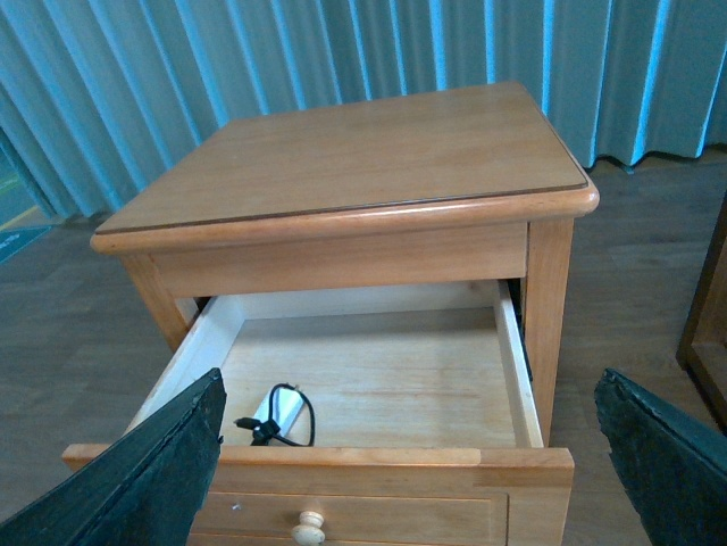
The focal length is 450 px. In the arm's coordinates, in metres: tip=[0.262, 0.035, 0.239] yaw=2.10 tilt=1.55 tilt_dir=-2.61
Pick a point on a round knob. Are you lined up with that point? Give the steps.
Round knob: pixel (308, 529)
Where the gripper would land if lowered straight down: below the picture
Error right in the picture ≈ -0.092 m
Error up in the picture ≈ 0.110 m
Picture right, in the arm's axes = (cos(yaw), sin(yaw)) = (cos(2.10), sin(2.10)) = (-0.505, 0.863)
Picture up, in the arm's axes = (-sin(yaw), cos(yaw)) = (-0.863, -0.505)
Move = error right · picture right + error up · picture up = -0.092 · (-0.505, 0.863) + 0.110 · (-0.863, -0.505) = (-0.048, -0.135) m
Target = tip + move = (0.262, 0.035) + (-0.048, -0.135) = (0.214, -0.100) m
Length of the move = √((-0.048)² + (-0.135)²) = 0.143 m
Lined up (within 0.02 m)? 0.143 ≥ 0.02, so no
